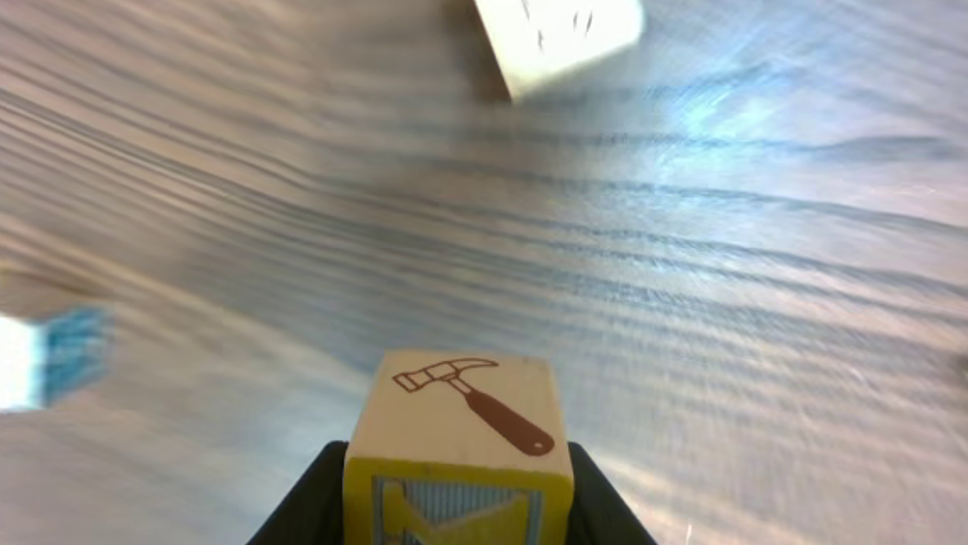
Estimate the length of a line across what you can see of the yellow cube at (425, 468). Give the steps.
Actual size ≈ 3.0 cm
Endpoints: (346, 468), (570, 468)
Size in the image = 570 - 346 = 224 px
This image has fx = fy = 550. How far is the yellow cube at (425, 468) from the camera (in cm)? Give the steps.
Distance = focal length × actual size / size in the image = 550 × 3.0 / 224 = 7.4 cm
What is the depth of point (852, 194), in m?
0.146
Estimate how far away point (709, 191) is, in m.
0.151
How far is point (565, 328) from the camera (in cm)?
16.7
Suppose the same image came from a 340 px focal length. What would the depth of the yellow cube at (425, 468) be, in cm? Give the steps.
Distance = focal length × actual size / size in the image = 340 × 3.0 / 224 = 4.6 cm
